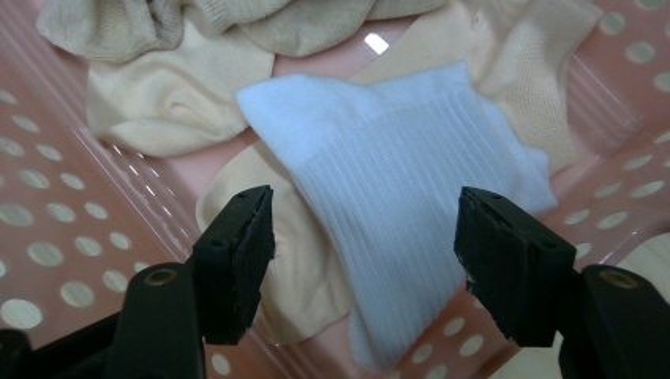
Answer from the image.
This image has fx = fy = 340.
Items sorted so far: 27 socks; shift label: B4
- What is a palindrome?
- A palindrome is a word or phrase that reads the same forwards and backwards, such as "level".
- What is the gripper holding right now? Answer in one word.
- Nothing
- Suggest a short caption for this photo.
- Gripper above socks in a pink basket
- which is deeper the point at <45, 280> or the point at <579, 97>
- It would be the point at <579, 97>.
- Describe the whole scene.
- A black two-fingered gripper reaches into a pink plastic basket with round holes in its sides. A white ribbed sock lies between the open fingers, with cream and beige socks around and beneath it.
- distance from camera to the white sock near <395, 206>? Round it.
- Looks like 12cm.
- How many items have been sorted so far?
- 27 socks
